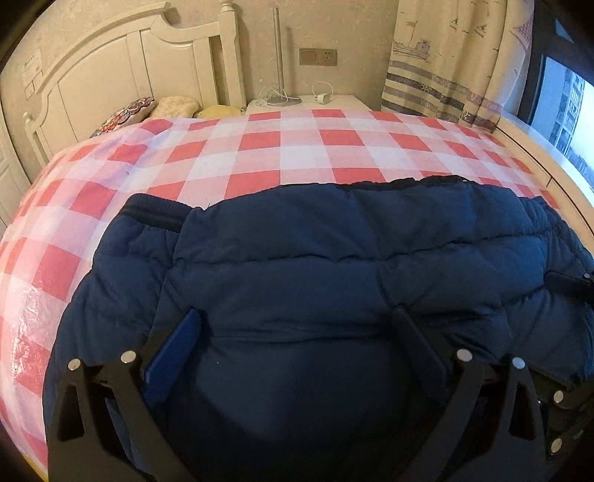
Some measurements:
Distance of the spot at pixel 205,176 relative to the spot at pixel 418,185, in millimetres? Return JSON. -> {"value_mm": 219}
depth of the spot at pixel 257,189
I need it in millimetres. Return JSON. -> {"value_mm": 222}
Need the closer of the spot at pixel 205,176 and the spot at pixel 280,286 to the camera. Return JSON. -> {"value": "spot at pixel 280,286"}
Say which is more distant from the camera: the spot at pixel 293,334 or the spot at pixel 418,185. Return JSON. -> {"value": "spot at pixel 418,185"}
Estimate, in the real 3D scene, the distance from the spot at pixel 257,189 to the spot at pixel 293,334. I need it in millimetres. Return JSON. -> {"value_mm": 161}
